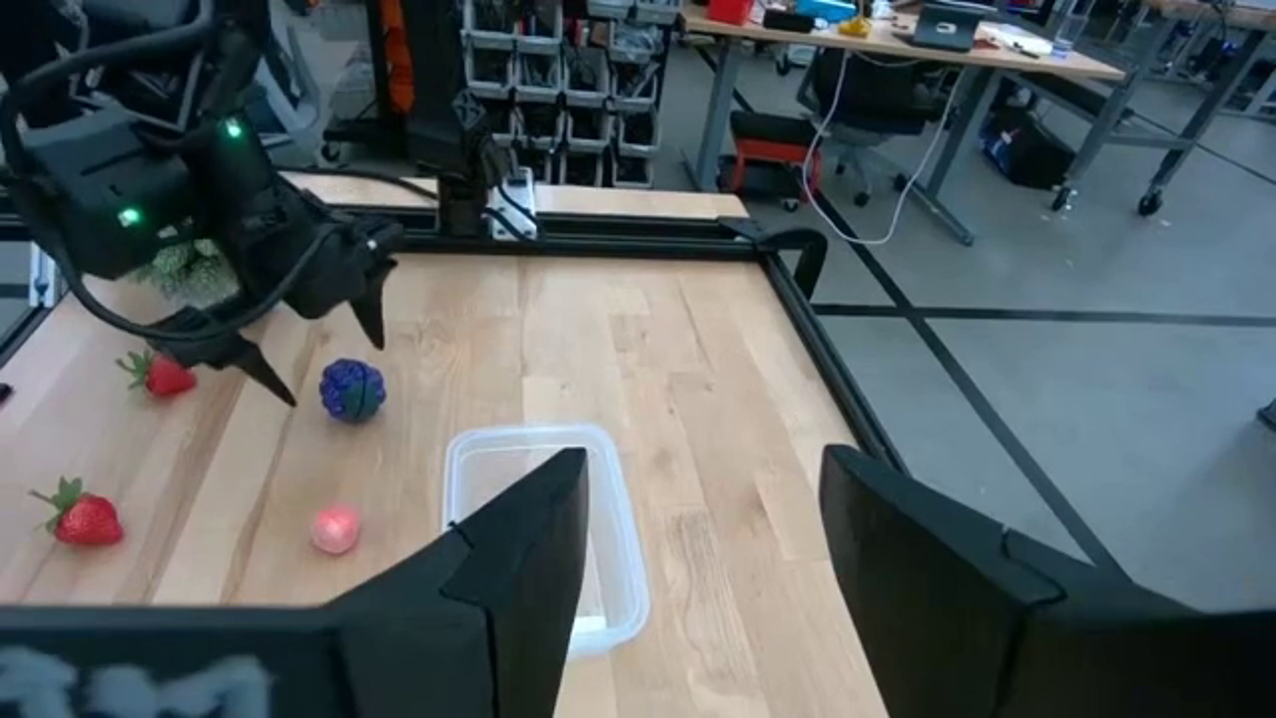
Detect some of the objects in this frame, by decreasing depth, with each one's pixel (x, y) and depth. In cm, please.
- wooden desk: [975, 88]; 288.9 cm
- black office chair: [882, 98]; 282.3 cm
- red stool: [784, 140]; 273.8 cm
- clear plastic container: [629, 172]; 246.7 cm
- clear plastic container: [593, 136]; 240.1 cm
- clear plastic container: [629, 144]; 236.5 cm
- clear plastic container: [587, 70]; 230.2 cm
- storage bin rack: [567, 60]; 226.3 cm
- clear plastic container: [549, 40]; 222.0 cm
- wooden desk: [720, 419]; 59.5 cm
- clear plastic container: [483, 463]; 50.1 cm
- pink ball: [333, 529]; 43.1 cm
- red strawberry: [84, 519]; 41.0 cm

